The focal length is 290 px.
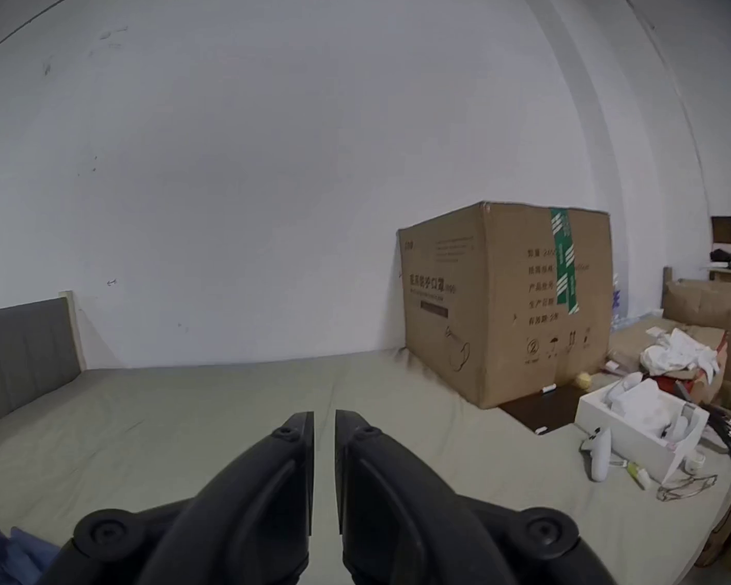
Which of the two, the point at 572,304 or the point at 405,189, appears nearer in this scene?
the point at 572,304

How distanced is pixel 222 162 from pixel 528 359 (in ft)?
4.09

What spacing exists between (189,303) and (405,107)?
125.4cm

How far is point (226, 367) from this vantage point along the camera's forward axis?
1.03 m

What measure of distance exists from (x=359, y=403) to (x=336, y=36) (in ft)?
5.05

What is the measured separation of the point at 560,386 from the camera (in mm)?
710

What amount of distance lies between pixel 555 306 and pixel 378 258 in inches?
27.48

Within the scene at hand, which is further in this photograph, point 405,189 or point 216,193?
point 405,189

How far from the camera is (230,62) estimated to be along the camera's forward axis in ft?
3.14

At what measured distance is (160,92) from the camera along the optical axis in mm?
897

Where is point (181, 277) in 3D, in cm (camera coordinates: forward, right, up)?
(101.5, -73.1, 6.3)

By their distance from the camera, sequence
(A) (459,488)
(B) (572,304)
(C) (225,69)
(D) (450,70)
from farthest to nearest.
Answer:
(D) (450,70) > (C) (225,69) > (B) (572,304) > (A) (459,488)

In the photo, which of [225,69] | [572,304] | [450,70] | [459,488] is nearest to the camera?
[459,488]

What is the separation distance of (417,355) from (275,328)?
56.6 cm

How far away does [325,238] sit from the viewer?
112.9 centimetres

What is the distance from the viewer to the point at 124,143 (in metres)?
0.89

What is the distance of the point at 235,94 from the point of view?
0.98m

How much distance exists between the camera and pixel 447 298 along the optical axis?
32.85 inches

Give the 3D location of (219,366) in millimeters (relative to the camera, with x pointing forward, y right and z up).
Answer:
(1028, -565, -295)

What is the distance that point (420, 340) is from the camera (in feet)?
3.46

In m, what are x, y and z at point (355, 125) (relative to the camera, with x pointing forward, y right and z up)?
(1.110, -0.022, 0.699)

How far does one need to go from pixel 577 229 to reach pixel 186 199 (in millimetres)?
1358

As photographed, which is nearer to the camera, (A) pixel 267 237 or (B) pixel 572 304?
(B) pixel 572 304
